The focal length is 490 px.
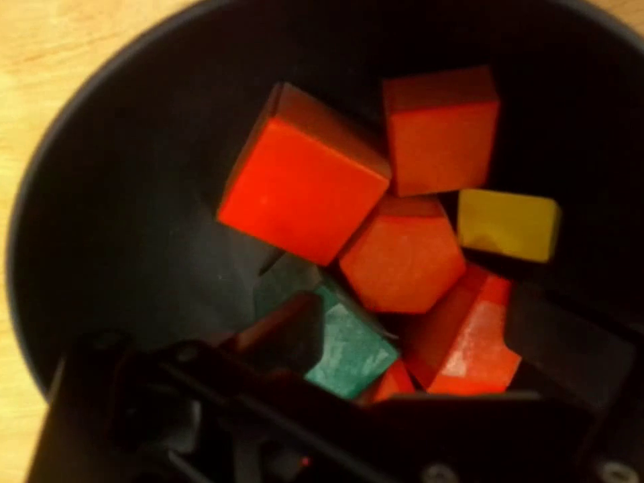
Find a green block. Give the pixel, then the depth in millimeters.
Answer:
(355, 349), 164 millimeters

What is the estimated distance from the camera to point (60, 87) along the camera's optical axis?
0.547 ft

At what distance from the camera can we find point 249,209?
14.6 cm

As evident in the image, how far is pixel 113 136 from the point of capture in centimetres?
12.8

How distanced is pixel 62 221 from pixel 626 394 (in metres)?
0.132

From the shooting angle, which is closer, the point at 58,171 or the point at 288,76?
the point at 58,171

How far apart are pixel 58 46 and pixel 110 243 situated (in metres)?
0.068

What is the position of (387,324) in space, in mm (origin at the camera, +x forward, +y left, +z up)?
(187, -25, -32)

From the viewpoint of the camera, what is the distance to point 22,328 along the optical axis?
0.404ft

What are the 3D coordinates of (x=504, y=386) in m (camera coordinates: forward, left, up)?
(0.157, -0.058, -0.047)

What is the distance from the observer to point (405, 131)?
0.445ft

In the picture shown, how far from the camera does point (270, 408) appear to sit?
0.089 meters

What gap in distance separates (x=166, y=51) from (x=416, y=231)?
8.8 centimetres

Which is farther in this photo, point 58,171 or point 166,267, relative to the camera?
point 166,267

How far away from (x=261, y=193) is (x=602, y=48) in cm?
8.9

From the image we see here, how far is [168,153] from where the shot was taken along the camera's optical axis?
0.516ft

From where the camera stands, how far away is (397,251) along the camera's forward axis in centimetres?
15.8

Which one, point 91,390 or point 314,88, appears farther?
point 314,88
